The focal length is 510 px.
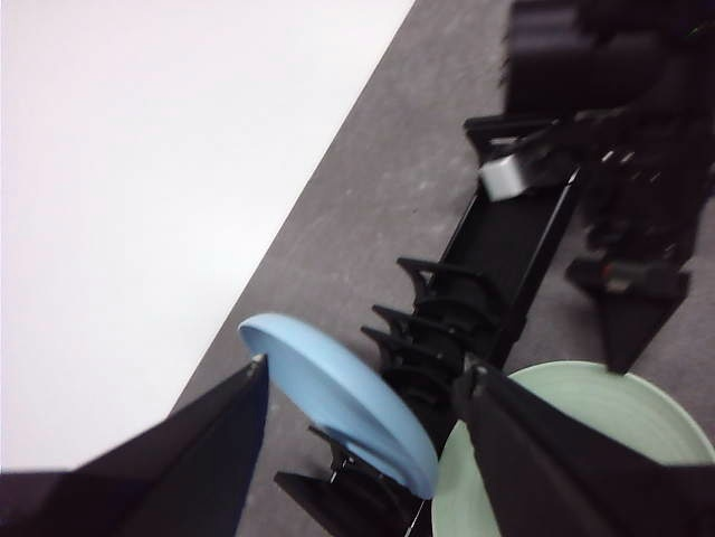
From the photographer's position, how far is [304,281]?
0.72 metres

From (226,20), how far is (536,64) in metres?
0.61

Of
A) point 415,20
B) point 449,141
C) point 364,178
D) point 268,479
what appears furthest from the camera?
point 415,20

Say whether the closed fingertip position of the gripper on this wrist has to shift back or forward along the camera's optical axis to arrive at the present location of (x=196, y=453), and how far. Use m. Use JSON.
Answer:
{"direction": "back", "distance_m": 0.037}

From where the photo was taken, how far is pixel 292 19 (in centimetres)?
79.9

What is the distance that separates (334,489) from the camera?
0.47 metres

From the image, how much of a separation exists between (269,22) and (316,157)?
0.698ft

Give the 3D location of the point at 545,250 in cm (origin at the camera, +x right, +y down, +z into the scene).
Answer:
(16.4, -1.7, 46.3)

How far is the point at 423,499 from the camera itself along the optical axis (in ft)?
1.34

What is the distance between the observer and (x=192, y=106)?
0.72 m

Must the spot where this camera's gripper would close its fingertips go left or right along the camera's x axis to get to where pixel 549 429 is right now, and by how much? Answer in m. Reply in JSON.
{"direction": "right", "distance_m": 0.031}

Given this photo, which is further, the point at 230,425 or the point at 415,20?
the point at 415,20

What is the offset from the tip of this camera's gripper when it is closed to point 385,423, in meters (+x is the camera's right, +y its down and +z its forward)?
(0.012, 0.069, 0.200)

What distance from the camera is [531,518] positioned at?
0.09m

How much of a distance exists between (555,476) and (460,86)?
700 mm

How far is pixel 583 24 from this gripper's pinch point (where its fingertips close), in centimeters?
22.3

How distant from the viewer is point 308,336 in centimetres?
35.0

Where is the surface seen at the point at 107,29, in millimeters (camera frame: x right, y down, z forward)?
(-330, -306, 650)

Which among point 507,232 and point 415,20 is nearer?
point 507,232

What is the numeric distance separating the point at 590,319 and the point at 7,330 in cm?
66.0

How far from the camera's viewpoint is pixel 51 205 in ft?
2.10

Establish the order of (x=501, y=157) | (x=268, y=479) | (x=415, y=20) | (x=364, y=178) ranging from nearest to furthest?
(x=501, y=157), (x=268, y=479), (x=364, y=178), (x=415, y=20)

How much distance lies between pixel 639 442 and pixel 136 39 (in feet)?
2.36

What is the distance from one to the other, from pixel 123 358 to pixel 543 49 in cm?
66.6

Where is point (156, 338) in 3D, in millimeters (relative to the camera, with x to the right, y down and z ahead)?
(-302, 100, 735)

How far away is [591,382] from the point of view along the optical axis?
38.1 cm

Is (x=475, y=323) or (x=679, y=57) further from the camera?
(x=475, y=323)
